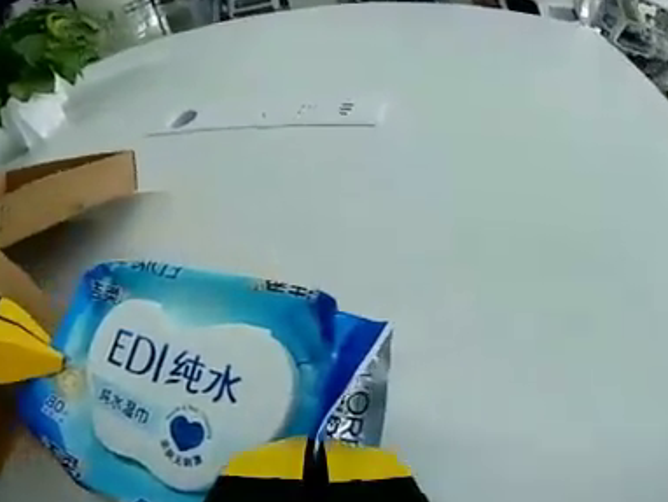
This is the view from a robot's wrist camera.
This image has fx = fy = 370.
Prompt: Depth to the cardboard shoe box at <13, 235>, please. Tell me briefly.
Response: The cardboard shoe box at <13, 235> is at a depth of 18.3 cm.

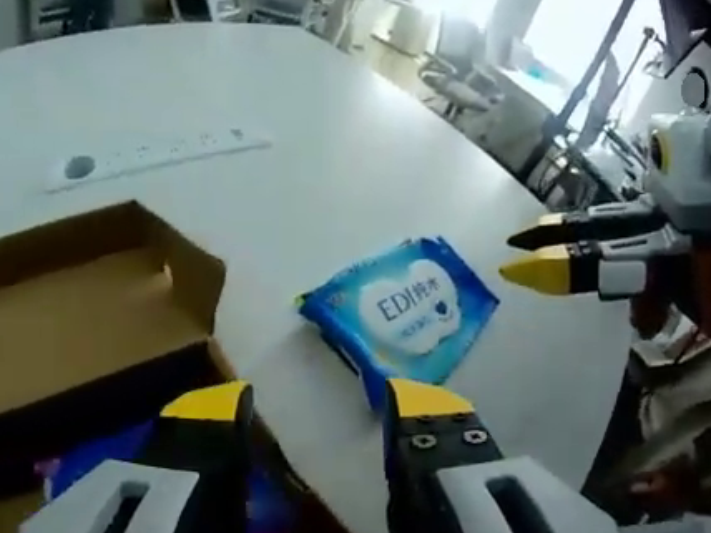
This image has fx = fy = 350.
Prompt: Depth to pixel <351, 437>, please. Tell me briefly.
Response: Pixel <351, 437> is at a depth of 24.1 cm.

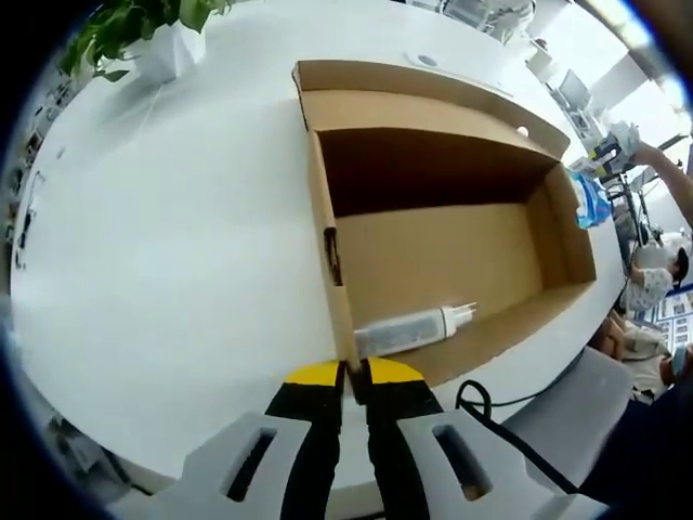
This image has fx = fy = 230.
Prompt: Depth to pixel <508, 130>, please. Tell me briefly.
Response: Pixel <508, 130> is at a depth of 19.3 cm.

